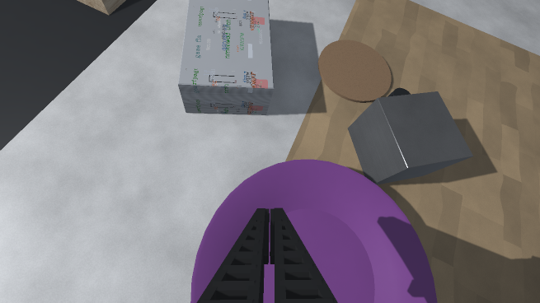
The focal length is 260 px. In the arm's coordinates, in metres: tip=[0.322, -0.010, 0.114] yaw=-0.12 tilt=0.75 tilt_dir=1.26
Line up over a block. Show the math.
Block: at (406, 137)
Spot straight below the gripper: (253, 227)
Gap right in the picture ≈ 0.118 m
Gap up in the picture ≈ 0.064 m
Picture right, in the arm's axes = (cos(yaw), sin(yaw)) = (cos(-0.12), sin(-0.12)) = (0.993, -0.120)
Picture up, in the arm's axes = (-sin(yaw), cos(yaw)) = (0.120, 0.993)
Move = gap right · picture right + gap up · picture up = 0.118 · (0.993, -0.120) + 0.064 · (0.120, 0.993) = (0.125, 0.049) m
Target = tip + move = (0.322, -0.010) + (0.125, 0.049) = (0.447, 0.039) m
Length of the move = √(0.125² + 0.049²) = 0.134 m
Already lined up (within 0.02 m)? 0.134 ≥ 0.02, so no
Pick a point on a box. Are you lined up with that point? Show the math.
Box: at (227, 50)
Spot straight below the gripper: (253, 227)
Gap right in the picture ≈ -0.031 m
Gap up in the picture ≈ 0.147 m
Picture right, in the arm's axes = (cos(yaw), sin(yaw)) = (cos(-0.12), sin(-0.12)) = (0.993, -0.120)
Picture up, in the arm's axes = (-sin(yaw), cos(yaw)) = (0.120, 0.993)
Move = gap right · picture right + gap up · picture up = -0.031 · (0.993, -0.120) + 0.147 · (0.120, 0.993) = (-0.013, 0.150) m
Target = tip + move = (0.322, -0.010) + (-0.013, 0.150) = (0.309, 0.140) m
Length of the move = √((-0.013)² + 0.150²) = 0.151 m
Lined up (within 0.02 m)? 0.151 ≥ 0.02, so no
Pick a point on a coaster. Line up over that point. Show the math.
Coaster: at (354, 71)
Spot straight below the gripper: (253, 227)
Gap right in the picture ≈ 0.119 m
Gap up in the picture ≈ 0.174 m
Picture right, in the arm's axes = (cos(yaw), sin(yaw)) = (cos(-0.12), sin(-0.12)) = (0.993, -0.120)
Picture up, in the arm's axes = (-sin(yaw), cos(yaw)) = (0.120, 0.993)
Move = gap right · picture right + gap up · picture up = 0.119 · (0.993, -0.120) + 0.174 · (0.120, 0.993) = (0.139, 0.159) m
Target = tip + move = (0.322, -0.010) + (0.139, 0.159) = (0.461, 0.149) m
Length of the move = √(0.139² + 0.159²) = 0.211 m
Already lined up (within 0.02 m)? 0.211 ≥ 0.02, so no
